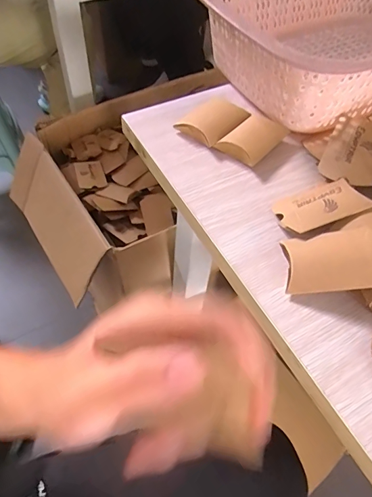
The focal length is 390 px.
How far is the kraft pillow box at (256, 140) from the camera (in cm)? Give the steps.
Edge pixels: (214, 147), (288, 131)
Real span ≈ 8.6 cm
Apparent span = √((288 - 214)² + (147 - 131)²) = 76 px
Distance = focal length · real span / apparent span = 390 · 8.6 / 76 = 44.1 cm
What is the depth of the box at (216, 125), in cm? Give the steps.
Edge pixels: (173, 126), (250, 113)
Real span ≈ 9.1 cm
Apparent span = √((250 - 173)² + (126 - 113)²) = 78 px
Distance = focal length · real span / apparent span = 390 · 9.1 / 78 = 45.5 cm
